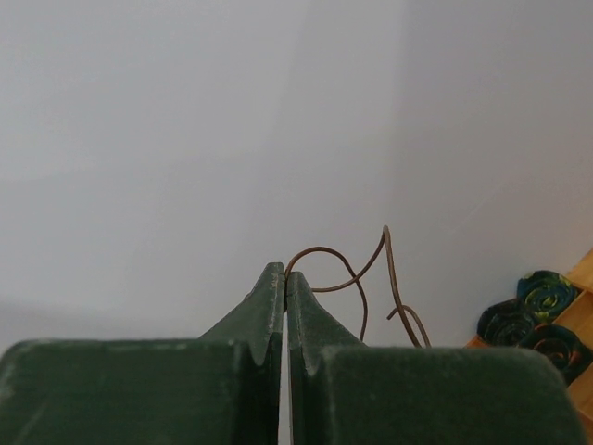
**What is the distance between the camera and the surface at [438, 39]? [inches] Reply in plain English.**
In this image, the depth of the surface at [438, 39] is roughly 22.7 inches.

**Checking: how far is the surface at [438, 39] from the surface at [173, 129]? [inches] Reply in plain English.**
The surface at [438, 39] and the surface at [173, 129] are 15.5 inches apart.

**From this vantage point, how far off is the surface at [147, 311]? [inches] Reply in plain English.**
Relative to the camera, the surface at [147, 311] sits at a depth of 21.4 inches.

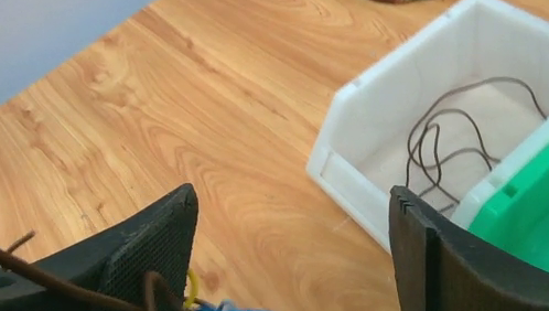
**What is the distance between the camera and the surface at [183, 107]? [inches] Reply in plain English.**
In this image, the depth of the surface at [183, 107] is roughly 18.1 inches.

**Checking: how far is the surface at [363, 192] from the surface at [62, 161]? [inches] Reply in plain English.**
The surface at [363, 192] and the surface at [62, 161] are 11.7 inches apart.

**From this vantage point, how far off is the surface at [363, 192]? [inches] Reply in plain English.**
Relative to the camera, the surface at [363, 192] sits at a depth of 12.1 inches.

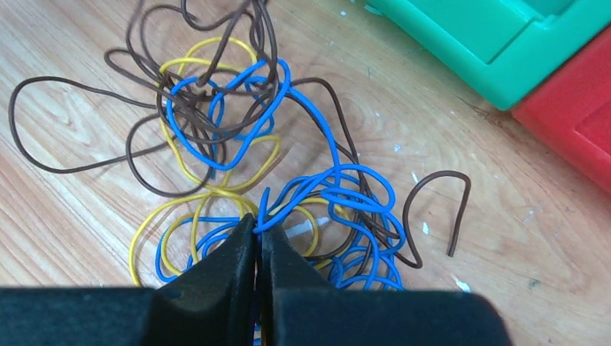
**What is the distance between the camera and the surface at [245, 338]? [inches] Reply in plain English.**
In this image, the depth of the surface at [245, 338] is roughly 3.7 inches.

**Checking: how far is the surface at [171, 165] from the surface at [168, 85]? [inches] Reply in plain English.**
The surface at [171, 165] and the surface at [168, 85] are 1.4 inches apart.

**From this vantage point, how far off is the surface at [359, 91]? [inches] Reply in plain English.**
Relative to the camera, the surface at [359, 91] sits at a depth of 6.7 inches.

